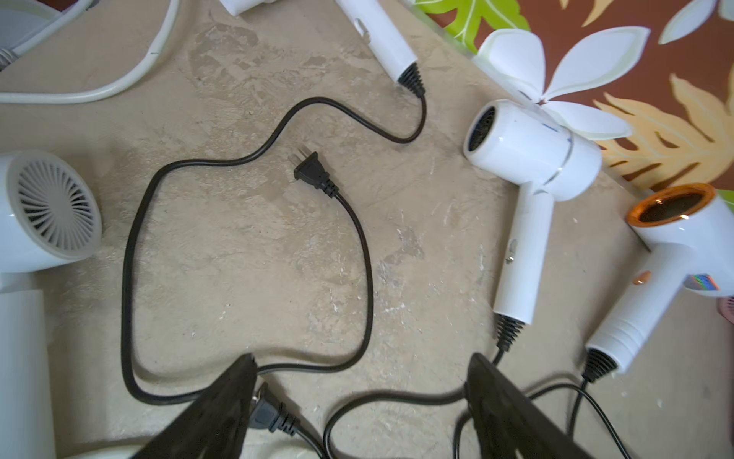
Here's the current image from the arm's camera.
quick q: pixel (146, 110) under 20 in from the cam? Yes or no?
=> Yes
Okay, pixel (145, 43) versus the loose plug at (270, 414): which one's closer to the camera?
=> The loose plug at (270, 414)
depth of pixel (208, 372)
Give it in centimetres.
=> ~19.2 cm
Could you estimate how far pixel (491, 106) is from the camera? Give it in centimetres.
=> ~26.3 cm
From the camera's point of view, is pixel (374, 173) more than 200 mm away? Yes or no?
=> Yes
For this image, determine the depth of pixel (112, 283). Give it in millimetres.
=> ~189 mm
